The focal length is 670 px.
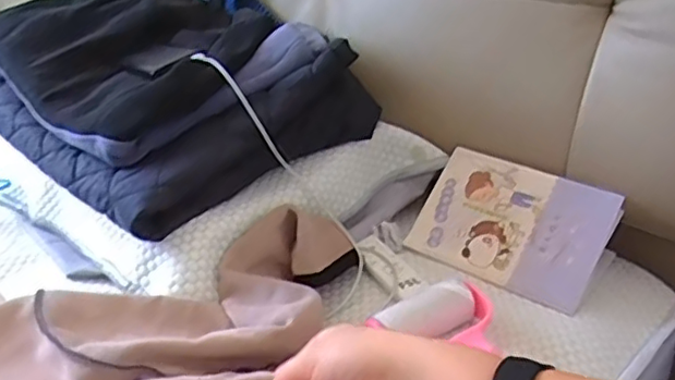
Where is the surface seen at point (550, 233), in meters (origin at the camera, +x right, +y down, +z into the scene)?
(0.233, 0.048, 0.726)

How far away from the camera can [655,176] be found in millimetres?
879

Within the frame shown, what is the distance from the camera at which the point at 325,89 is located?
0.72 metres

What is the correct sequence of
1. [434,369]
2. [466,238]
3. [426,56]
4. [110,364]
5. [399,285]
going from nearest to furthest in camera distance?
[434,369], [110,364], [399,285], [466,238], [426,56]

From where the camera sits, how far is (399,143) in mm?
806

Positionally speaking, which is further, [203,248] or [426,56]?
[426,56]

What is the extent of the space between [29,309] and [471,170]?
18.97 inches

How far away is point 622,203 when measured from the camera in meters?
0.68

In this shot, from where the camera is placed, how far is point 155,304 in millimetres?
591

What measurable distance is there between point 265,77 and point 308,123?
68mm

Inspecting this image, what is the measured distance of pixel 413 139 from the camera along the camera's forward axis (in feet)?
2.66

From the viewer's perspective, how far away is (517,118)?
0.84 m

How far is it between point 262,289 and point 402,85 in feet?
1.44

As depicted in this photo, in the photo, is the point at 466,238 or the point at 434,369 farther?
the point at 466,238

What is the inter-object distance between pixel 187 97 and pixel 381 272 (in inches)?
10.68

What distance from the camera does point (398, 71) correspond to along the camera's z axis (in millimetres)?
935

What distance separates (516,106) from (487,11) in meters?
0.13

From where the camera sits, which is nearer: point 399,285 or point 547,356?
point 547,356

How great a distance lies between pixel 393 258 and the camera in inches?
28.17

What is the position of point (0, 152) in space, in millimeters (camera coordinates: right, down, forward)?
(-464, -51, 930)

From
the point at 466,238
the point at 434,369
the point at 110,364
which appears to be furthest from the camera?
the point at 466,238

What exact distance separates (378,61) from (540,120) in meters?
0.25

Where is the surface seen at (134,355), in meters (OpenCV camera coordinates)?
(-0.155, 0.126, 0.515)
